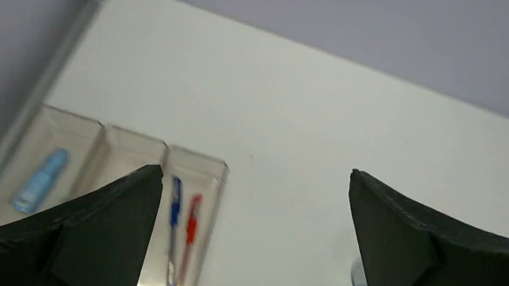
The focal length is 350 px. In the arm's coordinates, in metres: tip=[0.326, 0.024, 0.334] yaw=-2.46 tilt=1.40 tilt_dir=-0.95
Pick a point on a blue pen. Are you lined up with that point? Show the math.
Blue pen: at (177, 186)
Going straight down, the gripper lands at: (184, 274)
Gap right in the picture ≈ -0.022 m
Gap up in the picture ≈ 0.106 m
Picture right, in the arm's axes = (cos(yaw), sin(yaw)) = (cos(-2.46), sin(-2.46)) = (-0.777, -0.630)
Picture up, in the arm's axes = (-sin(yaw), cos(yaw)) = (0.630, -0.777)
Move = gap right * picture right + gap up * picture up = -0.022 * (-0.777, -0.630) + 0.106 * (0.630, -0.777) = (0.084, -0.069) m
Goal = tip + move = (0.326, 0.024) + (0.084, -0.069) = (0.410, -0.045) m
Length of the move = sqrt(0.084^2 + (-0.069)^2) = 0.109 m
Lined up (within 0.02 m)? 0.109 >= 0.02, so no
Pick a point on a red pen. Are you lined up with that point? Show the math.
Red pen: at (198, 199)
Going straight down, the gripper lands at: (184, 274)
Gap right in the picture ≈ 0.007 m
Gap up in the picture ≈ 0.094 m
Picture right, in the arm's axes = (cos(yaw), sin(yaw)) = (cos(-2.46), sin(-2.46)) = (-0.777, -0.630)
Picture up, in the arm's axes = (-sin(yaw), cos(yaw)) = (0.630, -0.777)
Move = gap right * picture right + gap up * picture up = 0.007 * (-0.777, -0.630) + 0.094 * (0.630, -0.777) = (0.054, -0.077) m
Goal = tip + move = (0.326, 0.024) + (0.054, -0.077) = (0.380, -0.053) m
Length of the move = sqrt(0.054^2 + (-0.077)^2) = 0.094 m
Lined up (within 0.02 m)? 0.094 >= 0.02, so no
